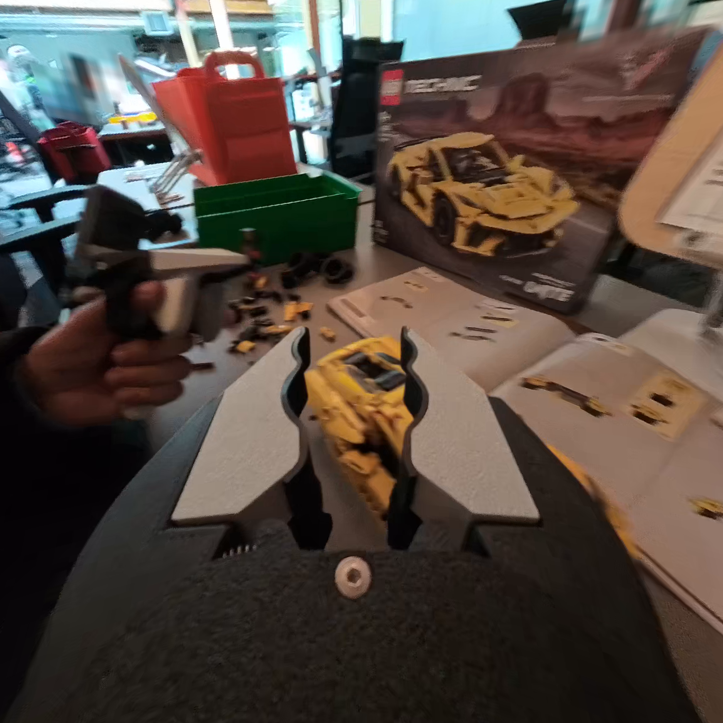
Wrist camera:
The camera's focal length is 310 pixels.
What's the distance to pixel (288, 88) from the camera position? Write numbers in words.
Three hundred forty-eight centimetres.
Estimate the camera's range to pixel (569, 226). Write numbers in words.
Thirty-seven centimetres.
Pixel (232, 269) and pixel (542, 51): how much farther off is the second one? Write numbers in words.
Ten centimetres.
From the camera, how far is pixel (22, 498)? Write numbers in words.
Twenty-three centimetres.
